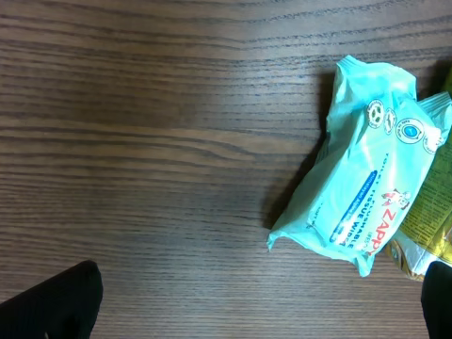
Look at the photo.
<question>left or right of the jaws: the teal packet at (388, 130)
Reply in plain English.</question>
<answer>Confirmed: right.</answer>
<question>Is moving up or moving down in the wrist cam view what aims the gripper at the teal packet at (388, 130)? Reply in plain English.</question>
<answer>Move up in the image.</answer>
<question>would 150 millimetres of forward travel leave the gripper short of the teal packet at (388, 130)</question>
<answer>no</answer>
